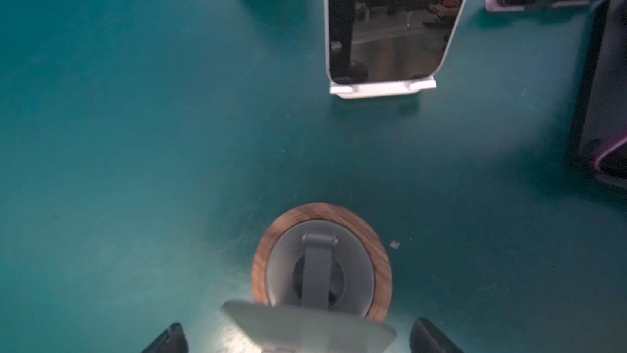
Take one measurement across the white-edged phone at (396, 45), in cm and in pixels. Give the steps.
Physical span ≈ 7.3 cm
Edges: (329, 45), (450, 45)
Span in pixels = 450 - 329 = 121 px
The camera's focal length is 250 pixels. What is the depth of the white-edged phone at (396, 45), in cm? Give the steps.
Distance from the camera = focal length * physical span / span in pixels = 250 * 7.3 / 121 = 15.1 cm
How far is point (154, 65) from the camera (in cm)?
22.7
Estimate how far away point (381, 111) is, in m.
0.184
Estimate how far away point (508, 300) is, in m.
0.151
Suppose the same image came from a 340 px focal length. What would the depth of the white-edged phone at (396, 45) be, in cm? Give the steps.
Distance from the camera = focal length * physical span / span in pixels = 340 * 7.3 / 121 = 20.5 cm
